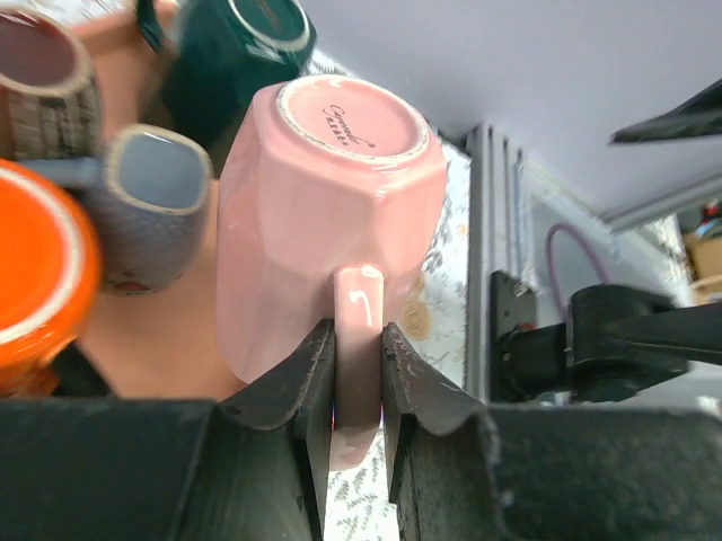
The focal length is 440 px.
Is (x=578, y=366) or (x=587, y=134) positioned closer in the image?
(x=578, y=366)

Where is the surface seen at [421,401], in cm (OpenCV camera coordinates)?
(1.1, 2.3, 8.0)

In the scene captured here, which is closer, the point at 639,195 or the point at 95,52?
the point at 95,52

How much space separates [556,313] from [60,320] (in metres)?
0.511

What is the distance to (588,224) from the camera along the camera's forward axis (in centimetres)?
66.4

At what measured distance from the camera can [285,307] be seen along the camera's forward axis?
133 mm

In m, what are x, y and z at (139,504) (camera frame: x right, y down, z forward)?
(-0.015, 0.016, 0.030)

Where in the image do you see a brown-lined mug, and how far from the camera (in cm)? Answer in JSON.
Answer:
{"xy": [40, 79], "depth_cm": 17.6}

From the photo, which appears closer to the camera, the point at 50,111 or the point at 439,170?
the point at 439,170

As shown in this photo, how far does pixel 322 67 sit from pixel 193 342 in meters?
0.312

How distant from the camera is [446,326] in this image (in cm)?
41.6

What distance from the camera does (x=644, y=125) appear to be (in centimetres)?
16.0

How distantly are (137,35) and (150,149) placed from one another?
162 millimetres

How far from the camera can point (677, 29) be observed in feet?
1.458

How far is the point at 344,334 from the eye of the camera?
0.120 m

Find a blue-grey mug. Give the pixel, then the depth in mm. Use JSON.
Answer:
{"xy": [158, 203], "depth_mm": 186}

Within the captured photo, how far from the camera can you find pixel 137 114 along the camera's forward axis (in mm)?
288

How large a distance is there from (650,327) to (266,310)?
168 millimetres

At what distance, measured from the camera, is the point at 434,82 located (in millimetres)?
527

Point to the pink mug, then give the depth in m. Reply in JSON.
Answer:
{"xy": [327, 192], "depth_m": 0.113}
